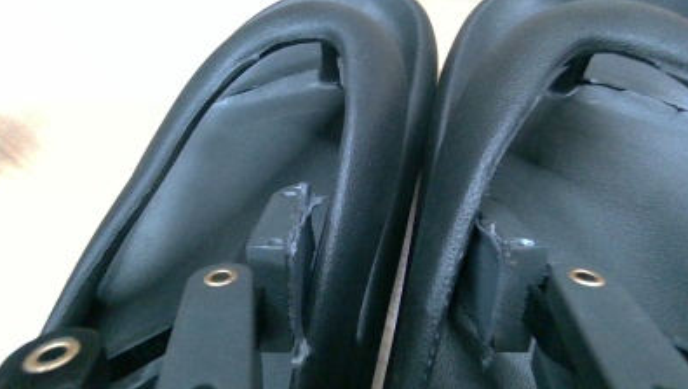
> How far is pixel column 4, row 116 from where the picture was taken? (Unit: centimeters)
22.8 centimeters
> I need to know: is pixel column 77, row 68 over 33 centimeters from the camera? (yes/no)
No
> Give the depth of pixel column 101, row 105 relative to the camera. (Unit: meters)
0.213 meters
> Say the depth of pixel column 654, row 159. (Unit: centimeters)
14.6 centimeters
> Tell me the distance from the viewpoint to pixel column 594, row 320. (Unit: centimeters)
6.1 centimeters
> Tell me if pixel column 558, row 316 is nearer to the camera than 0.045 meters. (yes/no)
No
